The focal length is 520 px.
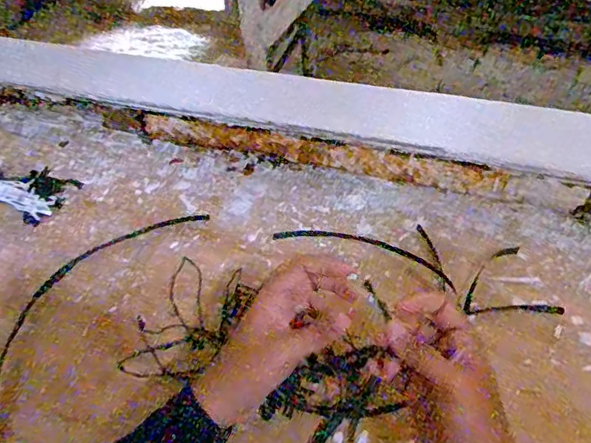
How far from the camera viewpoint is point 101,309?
1.689ft

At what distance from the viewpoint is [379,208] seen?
60.3 centimetres

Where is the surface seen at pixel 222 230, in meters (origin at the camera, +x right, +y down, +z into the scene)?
(-0.082, 0.010, 0.589)

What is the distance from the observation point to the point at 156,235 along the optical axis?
58.5cm

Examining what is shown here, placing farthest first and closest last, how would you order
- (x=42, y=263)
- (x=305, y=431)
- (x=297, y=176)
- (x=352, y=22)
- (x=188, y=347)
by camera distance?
(x=352, y=22) > (x=297, y=176) > (x=42, y=263) > (x=188, y=347) > (x=305, y=431)

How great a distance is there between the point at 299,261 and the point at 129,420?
214 mm

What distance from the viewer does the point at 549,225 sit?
1.874 ft

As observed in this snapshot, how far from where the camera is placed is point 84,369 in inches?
18.56

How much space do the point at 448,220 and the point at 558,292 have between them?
0.13 meters

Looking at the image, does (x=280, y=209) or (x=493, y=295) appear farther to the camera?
(x=280, y=209)

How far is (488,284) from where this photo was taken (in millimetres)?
519

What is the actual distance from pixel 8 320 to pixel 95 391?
0.418ft

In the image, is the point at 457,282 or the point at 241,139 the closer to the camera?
the point at 457,282

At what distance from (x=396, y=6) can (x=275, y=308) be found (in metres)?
1.21

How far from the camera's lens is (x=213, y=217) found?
1.974 feet

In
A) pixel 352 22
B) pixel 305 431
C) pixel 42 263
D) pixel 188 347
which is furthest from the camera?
pixel 352 22

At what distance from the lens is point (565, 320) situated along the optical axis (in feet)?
1.62

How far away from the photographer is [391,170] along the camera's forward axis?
0.61m

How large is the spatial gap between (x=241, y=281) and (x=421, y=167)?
24.6 cm

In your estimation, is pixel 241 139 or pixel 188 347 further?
pixel 241 139

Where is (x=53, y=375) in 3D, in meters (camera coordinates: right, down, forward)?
(-0.212, 0.134, 0.471)

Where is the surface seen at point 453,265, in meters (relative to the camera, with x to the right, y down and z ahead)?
(0.163, 0.045, 0.538)

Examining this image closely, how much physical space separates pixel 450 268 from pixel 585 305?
0.426ft
